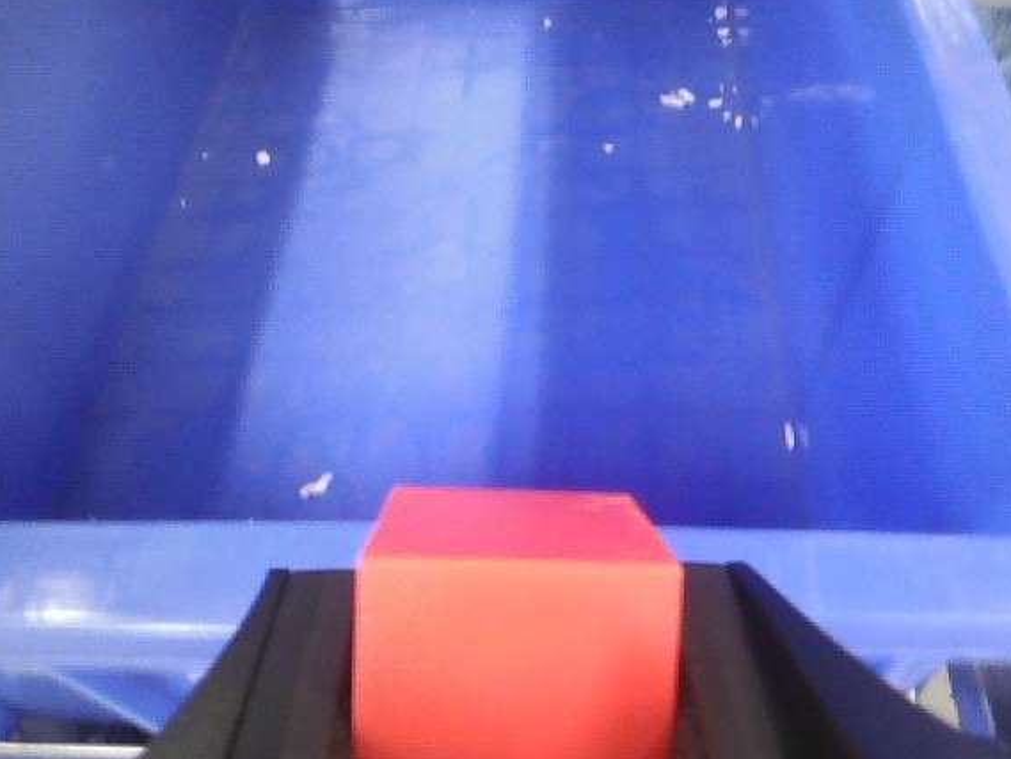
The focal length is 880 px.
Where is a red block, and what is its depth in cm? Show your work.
Position in the image: (516, 656)
Edges: (354, 664), (675, 674)
Span in pixels = sqrt((675 - 354)^2 + (674 - 664)^2) = 321 px
Actual span ≈ 3.3 cm
Distance from the camera = focal length * actual span / span in pixels = 880 * 3.3 / 321 = 9.0 cm
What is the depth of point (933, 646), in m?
0.160
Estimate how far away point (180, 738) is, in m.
0.077
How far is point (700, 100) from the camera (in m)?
0.496
